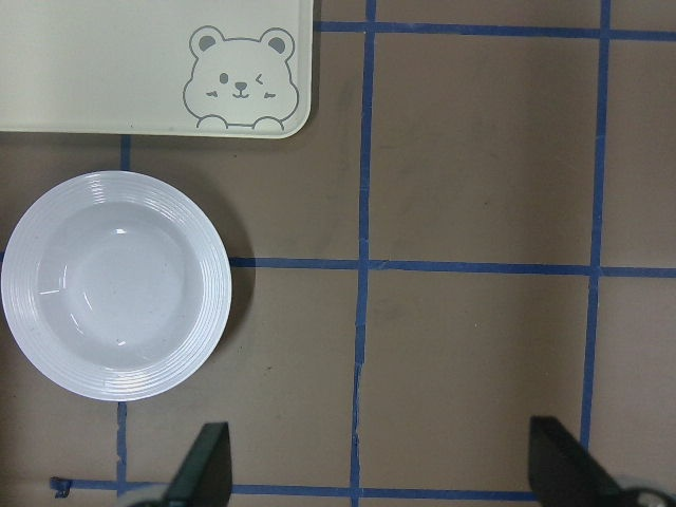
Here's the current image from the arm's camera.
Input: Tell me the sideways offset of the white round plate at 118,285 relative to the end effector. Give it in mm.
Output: left by 238
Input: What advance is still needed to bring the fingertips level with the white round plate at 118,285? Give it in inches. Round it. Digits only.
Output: 13
